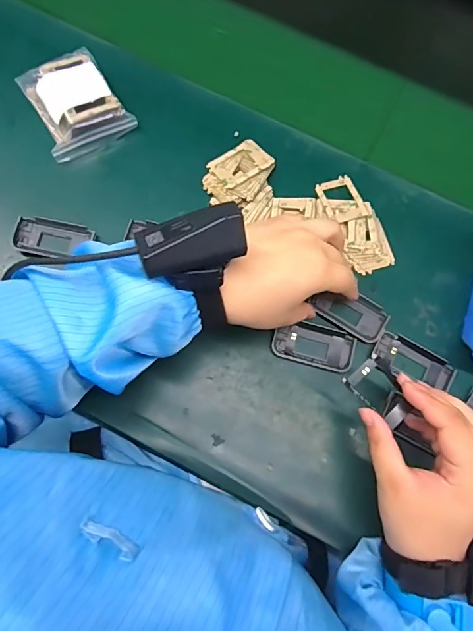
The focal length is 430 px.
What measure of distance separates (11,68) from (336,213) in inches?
15.02

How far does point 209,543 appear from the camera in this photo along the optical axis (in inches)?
10.07

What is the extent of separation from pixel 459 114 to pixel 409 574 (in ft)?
1.568

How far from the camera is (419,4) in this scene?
64.9cm

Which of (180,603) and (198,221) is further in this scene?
(198,221)

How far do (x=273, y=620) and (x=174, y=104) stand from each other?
454 millimetres

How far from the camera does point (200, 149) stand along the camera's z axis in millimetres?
463

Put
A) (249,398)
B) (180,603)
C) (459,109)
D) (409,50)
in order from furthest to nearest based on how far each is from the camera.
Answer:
1. (409,50)
2. (459,109)
3. (249,398)
4. (180,603)

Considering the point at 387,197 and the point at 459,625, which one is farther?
the point at 387,197

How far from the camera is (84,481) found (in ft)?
0.802

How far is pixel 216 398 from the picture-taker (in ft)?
1.278

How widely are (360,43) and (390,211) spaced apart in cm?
44.6

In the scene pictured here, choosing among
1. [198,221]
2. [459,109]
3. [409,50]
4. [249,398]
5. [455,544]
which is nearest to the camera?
[198,221]

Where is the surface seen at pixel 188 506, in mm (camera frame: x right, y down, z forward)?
(-31, 124, 277)

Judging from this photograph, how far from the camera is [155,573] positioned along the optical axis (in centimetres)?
22.7

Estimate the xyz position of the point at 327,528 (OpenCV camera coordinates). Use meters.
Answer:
(0.078, 0.184, 0.368)

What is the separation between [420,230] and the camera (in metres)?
0.443

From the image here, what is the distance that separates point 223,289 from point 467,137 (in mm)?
388

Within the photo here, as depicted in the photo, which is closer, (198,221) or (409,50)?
(198,221)

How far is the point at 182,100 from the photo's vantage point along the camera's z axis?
0.447 m

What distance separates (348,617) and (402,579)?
0.225 ft

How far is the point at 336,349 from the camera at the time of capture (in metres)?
0.403

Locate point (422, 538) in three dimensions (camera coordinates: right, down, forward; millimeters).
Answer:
(130, 156, 298)
